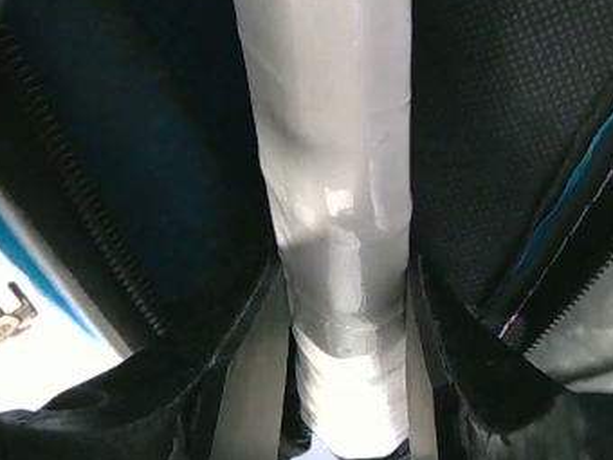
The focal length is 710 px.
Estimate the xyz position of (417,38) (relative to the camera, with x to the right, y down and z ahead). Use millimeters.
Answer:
(19, -33, 119)

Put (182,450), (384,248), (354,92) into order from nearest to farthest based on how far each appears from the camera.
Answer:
(182,450) → (354,92) → (384,248)

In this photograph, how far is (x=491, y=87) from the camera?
11.9 centimetres

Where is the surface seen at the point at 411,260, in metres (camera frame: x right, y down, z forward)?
(0.020, 0.006, 0.134)

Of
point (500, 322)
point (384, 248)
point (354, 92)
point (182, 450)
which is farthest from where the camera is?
point (500, 322)

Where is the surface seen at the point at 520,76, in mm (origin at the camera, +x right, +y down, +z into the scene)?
(36, -26, 115)

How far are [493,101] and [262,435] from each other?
67 mm

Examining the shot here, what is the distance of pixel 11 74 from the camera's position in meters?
0.11

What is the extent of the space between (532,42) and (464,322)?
0.152ft

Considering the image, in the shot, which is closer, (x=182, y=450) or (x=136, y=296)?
(x=182, y=450)

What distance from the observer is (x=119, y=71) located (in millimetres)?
117

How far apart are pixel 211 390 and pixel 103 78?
60 millimetres

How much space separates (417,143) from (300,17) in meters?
0.04

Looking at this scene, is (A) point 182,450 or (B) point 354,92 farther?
(B) point 354,92

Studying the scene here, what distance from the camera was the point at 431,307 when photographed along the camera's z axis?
107 millimetres

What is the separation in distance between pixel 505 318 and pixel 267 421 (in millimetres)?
71

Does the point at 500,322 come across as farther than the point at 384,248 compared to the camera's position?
Yes

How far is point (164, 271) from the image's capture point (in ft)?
0.46

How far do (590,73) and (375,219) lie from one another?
4.3cm

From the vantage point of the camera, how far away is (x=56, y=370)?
0.89 m

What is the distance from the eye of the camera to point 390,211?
0.404ft

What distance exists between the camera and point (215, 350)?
93 millimetres

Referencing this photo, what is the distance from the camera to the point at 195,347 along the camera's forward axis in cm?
9.5
